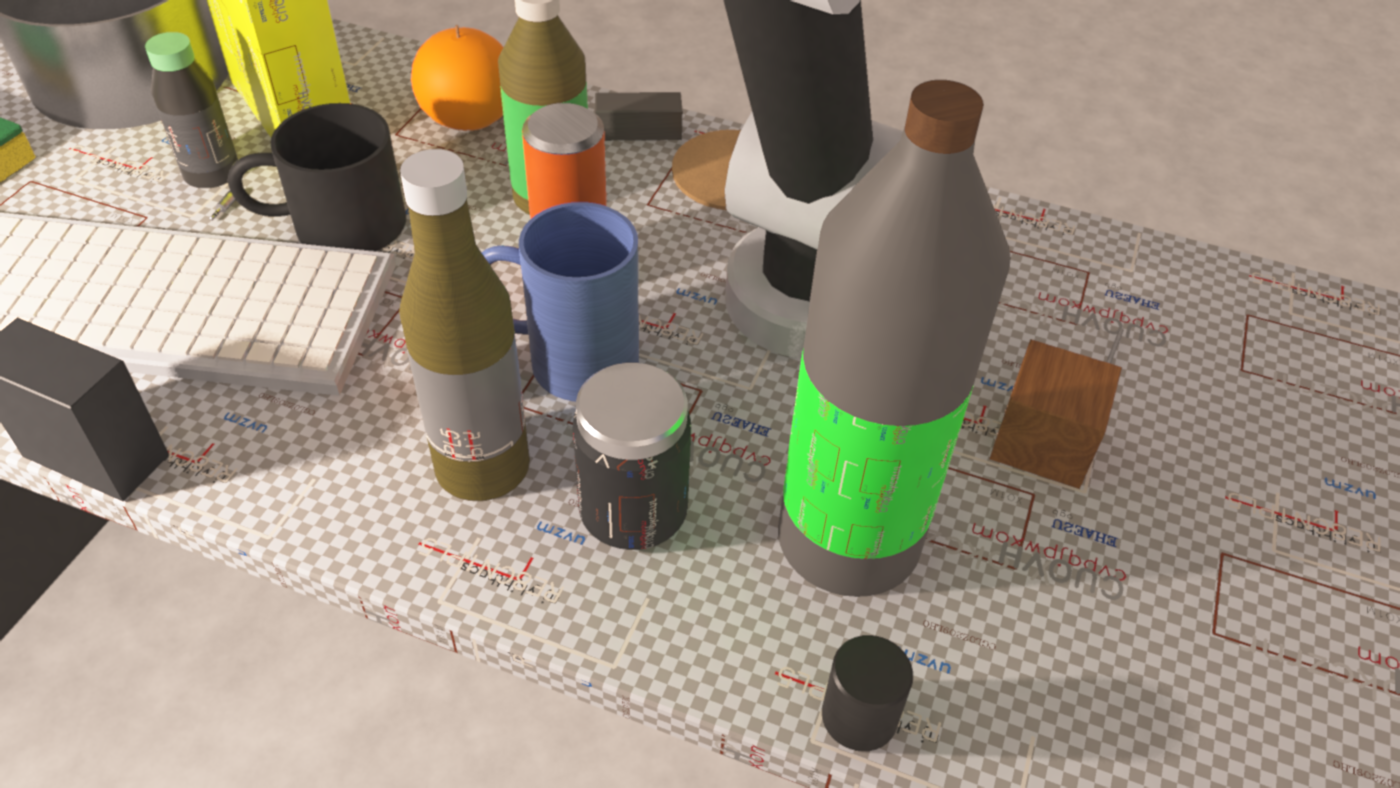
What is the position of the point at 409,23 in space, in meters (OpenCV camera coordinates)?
(-0.614, -0.783, 2.475)

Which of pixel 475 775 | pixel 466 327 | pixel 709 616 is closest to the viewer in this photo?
pixel 466 327

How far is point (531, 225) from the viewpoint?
28.76 inches

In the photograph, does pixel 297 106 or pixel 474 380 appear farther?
pixel 297 106

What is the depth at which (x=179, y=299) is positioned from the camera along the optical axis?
0.806 metres

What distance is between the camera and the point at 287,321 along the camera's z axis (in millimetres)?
795

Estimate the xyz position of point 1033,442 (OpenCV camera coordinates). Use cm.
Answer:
(20.8, 3.0, 73.0)

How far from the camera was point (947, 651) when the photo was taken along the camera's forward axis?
663 mm

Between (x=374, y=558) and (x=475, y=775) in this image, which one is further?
(x=475, y=775)

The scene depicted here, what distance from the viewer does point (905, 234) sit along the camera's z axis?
50.2cm

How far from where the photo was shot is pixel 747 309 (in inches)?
31.49

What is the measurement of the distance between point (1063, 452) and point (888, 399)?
8.64 inches

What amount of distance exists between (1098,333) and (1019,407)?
16.2 centimetres

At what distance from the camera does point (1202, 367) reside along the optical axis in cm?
81.9

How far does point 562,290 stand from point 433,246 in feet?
0.420

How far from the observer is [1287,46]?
2.531 meters

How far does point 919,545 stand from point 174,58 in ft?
2.032
